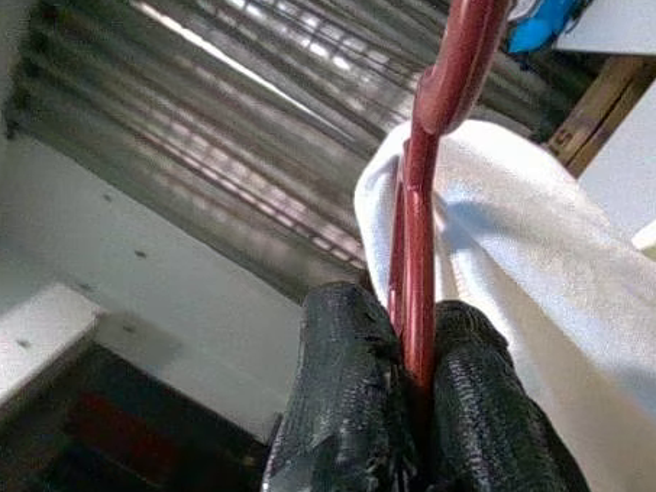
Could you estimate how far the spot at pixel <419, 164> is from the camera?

8.4 centimetres

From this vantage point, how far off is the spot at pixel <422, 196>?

8.4 centimetres

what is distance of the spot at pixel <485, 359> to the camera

7.1 centimetres

